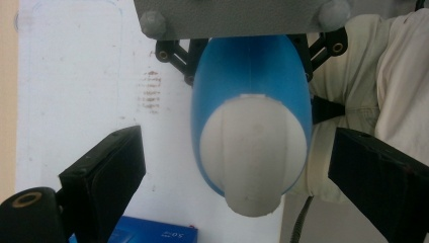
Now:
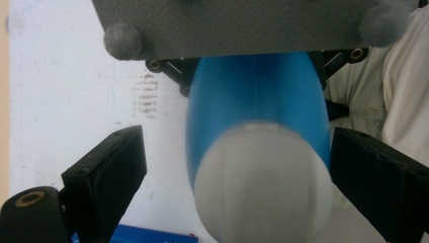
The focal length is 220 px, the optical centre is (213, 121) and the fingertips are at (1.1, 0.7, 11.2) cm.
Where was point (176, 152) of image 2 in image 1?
[178, 146]
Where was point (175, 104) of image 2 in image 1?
[177, 100]
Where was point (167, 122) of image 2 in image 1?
[169, 117]
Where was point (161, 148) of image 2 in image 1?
[163, 142]
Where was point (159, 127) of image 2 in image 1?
[162, 121]
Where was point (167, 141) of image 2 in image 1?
[169, 135]
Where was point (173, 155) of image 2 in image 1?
[175, 149]
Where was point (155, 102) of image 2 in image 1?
[158, 98]
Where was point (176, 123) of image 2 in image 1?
[178, 118]
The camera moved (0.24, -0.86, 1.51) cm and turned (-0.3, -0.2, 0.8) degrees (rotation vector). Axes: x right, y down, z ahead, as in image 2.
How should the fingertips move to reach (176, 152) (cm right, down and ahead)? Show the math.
Same point in image 1: (178, 146)
Lens distortion: small
With the camera's turn undone = (178, 146) rotated by (0.3, 0.2, -0.8) degrees = (179, 145)
Shift in y = 145 - 152 = -7 px, too small to triangulate
Estimated depth ~ 35.8 cm
Right of the camera = (x - centre x) * depth / focal length = (176 - 213) * 35.8 / 220 = -6.0 cm
Down from the camera = (y - centre y) * depth / focal length = (152 - 121) * 35.8 / 220 = 5.0 cm
Offset = (right, down, depth) - fingertips = (-6.0, 5.0, 35.8) - (1.1, 0.7, 11.2) = (-7.1, 4.3, 24.6) cm
Between the fingers? no
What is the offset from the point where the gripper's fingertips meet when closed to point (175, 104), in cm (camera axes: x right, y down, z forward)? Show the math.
Same point in image 1: (177, 100)
Lens distortion: small
With the camera's turn undone = (177, 100) rotated by (0.3, 0.2, -0.8) degrees = (177, 99)
Shift in y = 99 - 104 = -5 px, too small to triangulate
Estimated depth ~ 35.3 cm
Right of the camera = (x - centre x) * depth / focal length = (175 - 213) * 35.3 / 220 = -6.1 cm
Down from the camera = (y - centre y) * depth / focal length = (104 - 121) * 35.3 / 220 = -2.7 cm
Offset = (right, down, depth) - fingertips = (-6.1, -2.7, 35.3) - (1.1, 0.7, 11.2) = (-7.2, -3.4, 24.1) cm
Between the fingers? no
